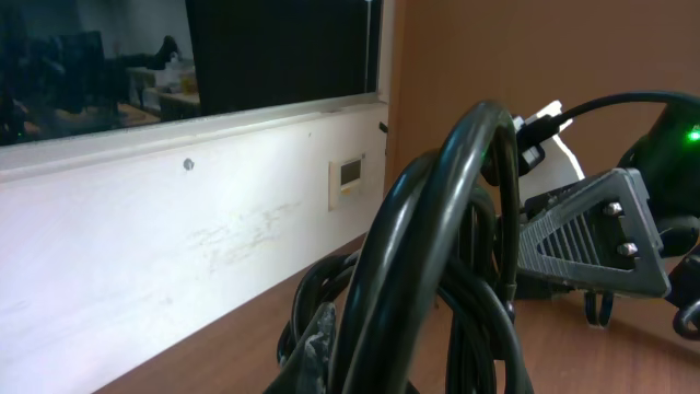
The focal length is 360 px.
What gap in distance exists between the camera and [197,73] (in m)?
0.60

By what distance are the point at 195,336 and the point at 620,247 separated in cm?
70.3

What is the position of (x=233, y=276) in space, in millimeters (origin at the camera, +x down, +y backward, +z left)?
(160, -722, 239)

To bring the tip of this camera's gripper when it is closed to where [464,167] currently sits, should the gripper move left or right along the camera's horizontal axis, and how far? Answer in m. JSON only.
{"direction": "right", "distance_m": 0.021}

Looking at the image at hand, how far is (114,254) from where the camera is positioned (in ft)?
1.74

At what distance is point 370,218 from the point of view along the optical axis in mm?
1067

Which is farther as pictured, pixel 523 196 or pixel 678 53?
pixel 678 53

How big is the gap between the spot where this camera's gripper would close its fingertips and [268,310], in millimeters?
710

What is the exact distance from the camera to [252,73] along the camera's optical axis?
684 mm

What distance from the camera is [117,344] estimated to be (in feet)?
1.88

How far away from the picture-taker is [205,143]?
595 millimetres

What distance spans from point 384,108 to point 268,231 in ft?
1.51

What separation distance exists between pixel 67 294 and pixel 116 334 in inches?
4.39

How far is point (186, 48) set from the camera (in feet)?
1.90

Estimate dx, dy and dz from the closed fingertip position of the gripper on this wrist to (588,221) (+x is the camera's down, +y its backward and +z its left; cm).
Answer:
(-2.1, -8.8, -12.5)

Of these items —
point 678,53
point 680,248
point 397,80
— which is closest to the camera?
point 680,248

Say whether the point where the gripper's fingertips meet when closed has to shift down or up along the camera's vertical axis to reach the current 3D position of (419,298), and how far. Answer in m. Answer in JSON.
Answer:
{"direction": "up", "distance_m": 0.018}

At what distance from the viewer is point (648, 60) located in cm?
62.0

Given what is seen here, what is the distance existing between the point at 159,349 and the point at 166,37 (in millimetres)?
534

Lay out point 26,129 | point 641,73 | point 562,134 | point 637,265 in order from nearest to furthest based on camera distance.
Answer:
point 637,265
point 26,129
point 641,73
point 562,134

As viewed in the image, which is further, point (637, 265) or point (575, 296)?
point (575, 296)

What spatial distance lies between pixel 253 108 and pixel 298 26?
0.20 metres

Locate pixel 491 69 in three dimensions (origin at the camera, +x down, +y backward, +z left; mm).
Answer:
(-289, -796, -318)

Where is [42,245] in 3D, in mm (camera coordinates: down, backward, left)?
(63, -459, 403)

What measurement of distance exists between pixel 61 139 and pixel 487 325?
22.94 inches

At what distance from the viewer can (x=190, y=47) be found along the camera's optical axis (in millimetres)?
584

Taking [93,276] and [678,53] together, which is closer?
[93,276]
